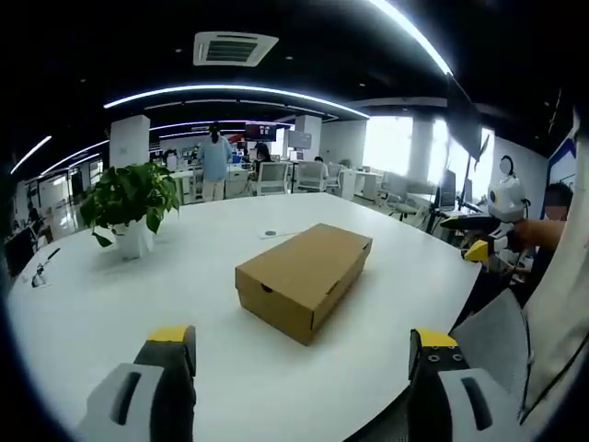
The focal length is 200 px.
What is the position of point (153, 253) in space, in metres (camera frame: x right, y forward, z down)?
(-0.481, 0.484, 0.043)

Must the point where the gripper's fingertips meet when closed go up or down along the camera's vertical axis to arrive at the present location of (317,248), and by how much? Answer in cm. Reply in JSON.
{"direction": "up", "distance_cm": 3.4}

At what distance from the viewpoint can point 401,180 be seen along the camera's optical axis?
3821 mm

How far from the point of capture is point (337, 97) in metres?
3.939

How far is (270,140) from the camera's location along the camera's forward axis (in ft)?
10.149

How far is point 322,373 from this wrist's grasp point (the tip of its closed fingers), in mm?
186

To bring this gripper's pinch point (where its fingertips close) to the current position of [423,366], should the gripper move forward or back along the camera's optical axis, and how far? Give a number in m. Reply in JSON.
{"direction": "back", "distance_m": 0.064}

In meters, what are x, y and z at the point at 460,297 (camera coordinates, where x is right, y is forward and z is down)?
(0.430, 0.384, 0.157)

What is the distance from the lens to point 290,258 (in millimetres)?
358

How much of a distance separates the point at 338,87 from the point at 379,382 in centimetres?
498.4

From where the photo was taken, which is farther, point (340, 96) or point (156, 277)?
point (340, 96)

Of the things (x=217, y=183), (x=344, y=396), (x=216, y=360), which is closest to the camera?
(x=344, y=396)

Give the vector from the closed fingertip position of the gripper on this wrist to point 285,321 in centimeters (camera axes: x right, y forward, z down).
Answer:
(-2.5, 16.2, 7.8)

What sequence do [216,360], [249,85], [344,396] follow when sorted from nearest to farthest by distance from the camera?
[344,396] < [216,360] < [249,85]

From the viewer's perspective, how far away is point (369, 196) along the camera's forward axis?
4530 millimetres

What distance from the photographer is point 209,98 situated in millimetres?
3489

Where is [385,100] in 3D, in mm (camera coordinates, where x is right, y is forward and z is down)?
(1972, 3478, -3364)

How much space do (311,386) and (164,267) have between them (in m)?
0.468

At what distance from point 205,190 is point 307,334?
287.5 centimetres

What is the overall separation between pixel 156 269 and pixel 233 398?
0.410m

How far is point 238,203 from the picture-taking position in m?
1.017

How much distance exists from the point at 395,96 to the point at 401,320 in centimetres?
479.8

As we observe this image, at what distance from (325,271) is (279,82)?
4586 millimetres

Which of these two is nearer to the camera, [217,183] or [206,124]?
[217,183]

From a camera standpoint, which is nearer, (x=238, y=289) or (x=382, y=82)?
(x=238, y=289)

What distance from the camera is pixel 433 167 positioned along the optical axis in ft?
11.388

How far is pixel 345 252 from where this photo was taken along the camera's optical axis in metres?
0.391
